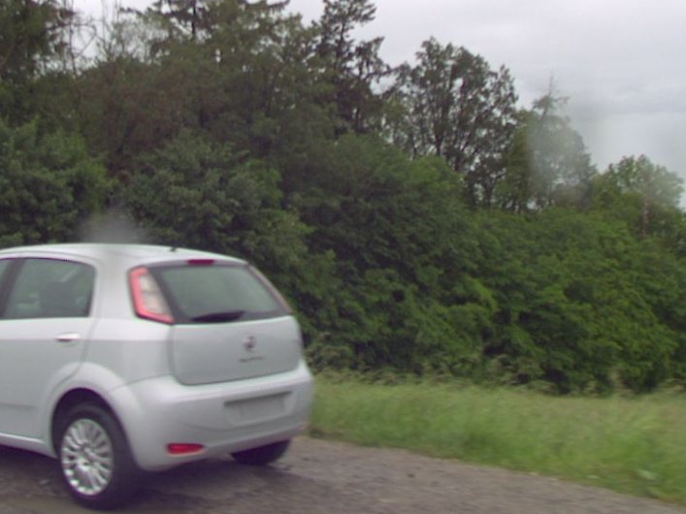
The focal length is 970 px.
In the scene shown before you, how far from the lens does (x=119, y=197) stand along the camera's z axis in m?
42.0

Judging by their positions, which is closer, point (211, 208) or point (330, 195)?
point (211, 208)

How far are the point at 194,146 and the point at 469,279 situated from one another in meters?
22.6

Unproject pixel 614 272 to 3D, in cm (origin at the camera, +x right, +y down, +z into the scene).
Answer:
(1954, 93, 7412)

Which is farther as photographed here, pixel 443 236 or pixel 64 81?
pixel 443 236

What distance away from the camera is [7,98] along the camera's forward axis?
1655 inches

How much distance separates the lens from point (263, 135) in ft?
159

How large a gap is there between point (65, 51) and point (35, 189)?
1866 cm

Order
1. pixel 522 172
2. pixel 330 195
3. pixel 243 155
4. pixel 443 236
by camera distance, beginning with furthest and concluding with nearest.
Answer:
pixel 522 172 → pixel 443 236 → pixel 330 195 → pixel 243 155

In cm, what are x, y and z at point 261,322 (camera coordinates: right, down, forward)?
(-50, 39, 590)

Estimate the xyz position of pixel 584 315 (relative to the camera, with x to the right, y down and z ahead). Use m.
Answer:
(15.26, 3.55, 65.03)

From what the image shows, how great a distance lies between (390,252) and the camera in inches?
2063

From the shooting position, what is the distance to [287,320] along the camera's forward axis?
240 inches

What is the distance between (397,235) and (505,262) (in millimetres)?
15674

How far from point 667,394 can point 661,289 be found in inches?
316

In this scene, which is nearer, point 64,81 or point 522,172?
point 64,81

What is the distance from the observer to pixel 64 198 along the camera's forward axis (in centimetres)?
3397

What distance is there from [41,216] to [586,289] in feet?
151

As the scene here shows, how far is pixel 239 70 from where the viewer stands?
49.2 meters

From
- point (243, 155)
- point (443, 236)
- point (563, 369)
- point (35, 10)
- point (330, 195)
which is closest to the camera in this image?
point (35, 10)

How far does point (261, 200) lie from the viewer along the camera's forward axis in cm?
4718

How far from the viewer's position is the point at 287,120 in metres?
50.5

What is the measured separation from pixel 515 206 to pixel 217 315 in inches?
3058
